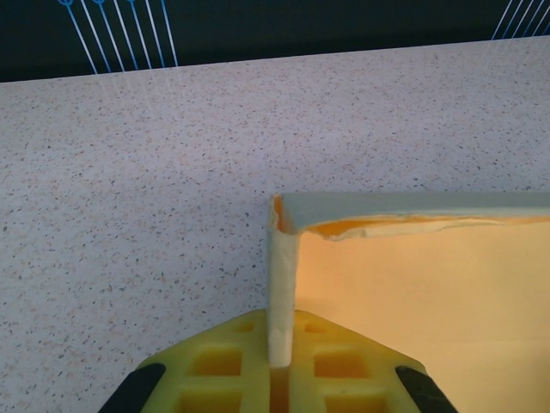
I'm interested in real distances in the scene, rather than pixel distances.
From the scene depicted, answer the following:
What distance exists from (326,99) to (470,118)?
172 mm

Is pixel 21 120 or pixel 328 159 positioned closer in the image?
pixel 328 159

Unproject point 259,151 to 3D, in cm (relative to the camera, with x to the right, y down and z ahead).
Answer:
(-1.7, -5.7, 35.2)

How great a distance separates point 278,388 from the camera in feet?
0.216

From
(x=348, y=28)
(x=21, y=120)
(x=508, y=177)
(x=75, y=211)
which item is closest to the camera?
(x=75, y=211)

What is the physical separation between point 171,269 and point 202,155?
0.434 ft

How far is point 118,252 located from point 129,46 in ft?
1.023

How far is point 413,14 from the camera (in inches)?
19.21

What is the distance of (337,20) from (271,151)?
0.258 m

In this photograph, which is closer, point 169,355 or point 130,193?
point 169,355

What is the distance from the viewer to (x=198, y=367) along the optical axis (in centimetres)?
6.7

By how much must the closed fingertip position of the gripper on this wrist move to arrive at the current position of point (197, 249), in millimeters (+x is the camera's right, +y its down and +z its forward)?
(-66, 2, 186)

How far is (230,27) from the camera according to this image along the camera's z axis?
45.5 centimetres

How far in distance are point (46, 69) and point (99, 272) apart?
347mm

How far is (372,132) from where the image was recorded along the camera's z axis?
374 mm

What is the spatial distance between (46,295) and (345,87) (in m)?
0.386

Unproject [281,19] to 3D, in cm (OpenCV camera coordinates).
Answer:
(0.9, -25.8, 46.0)

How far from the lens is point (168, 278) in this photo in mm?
263

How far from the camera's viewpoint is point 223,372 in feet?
0.236

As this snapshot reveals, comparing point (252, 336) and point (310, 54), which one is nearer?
point (252, 336)

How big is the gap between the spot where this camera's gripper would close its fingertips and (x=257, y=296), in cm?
16.7

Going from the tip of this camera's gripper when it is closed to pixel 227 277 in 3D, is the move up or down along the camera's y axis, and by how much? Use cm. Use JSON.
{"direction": "down", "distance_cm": 2.2}

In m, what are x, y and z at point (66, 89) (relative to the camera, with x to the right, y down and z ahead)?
(-0.266, -0.149, 0.422)

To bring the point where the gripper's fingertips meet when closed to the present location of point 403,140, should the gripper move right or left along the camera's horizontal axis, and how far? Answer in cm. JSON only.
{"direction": "right", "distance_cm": 14.0}

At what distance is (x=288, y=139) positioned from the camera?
0.364 metres

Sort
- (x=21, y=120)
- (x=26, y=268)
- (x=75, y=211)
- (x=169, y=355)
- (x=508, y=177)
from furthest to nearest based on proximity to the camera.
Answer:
(x=21, y=120) → (x=508, y=177) → (x=75, y=211) → (x=26, y=268) → (x=169, y=355)

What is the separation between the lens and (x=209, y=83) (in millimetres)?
431
